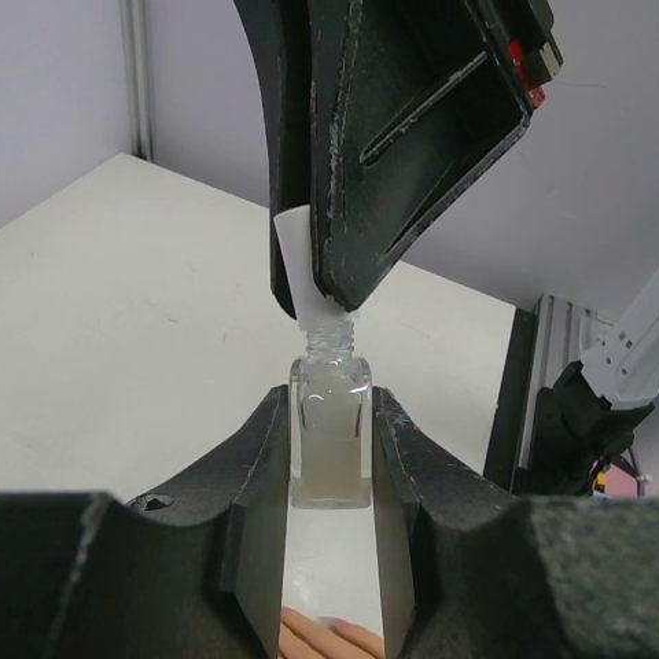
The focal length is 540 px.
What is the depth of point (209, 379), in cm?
62.0
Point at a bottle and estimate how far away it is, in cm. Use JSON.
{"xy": [330, 383], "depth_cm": 12.5}
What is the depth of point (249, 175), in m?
0.915
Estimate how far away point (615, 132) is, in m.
0.678
